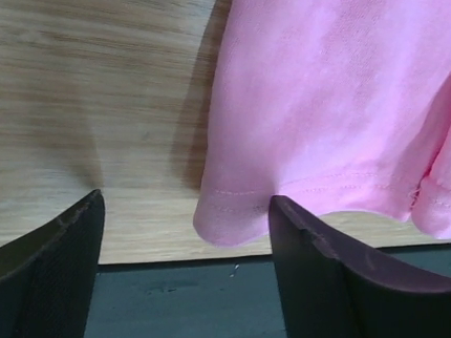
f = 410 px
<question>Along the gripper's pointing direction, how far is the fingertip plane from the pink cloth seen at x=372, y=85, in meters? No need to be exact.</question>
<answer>Estimated 0.03 meters.</answer>
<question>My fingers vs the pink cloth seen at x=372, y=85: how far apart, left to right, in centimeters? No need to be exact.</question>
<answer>Close to 7 centimeters to the right.</answer>
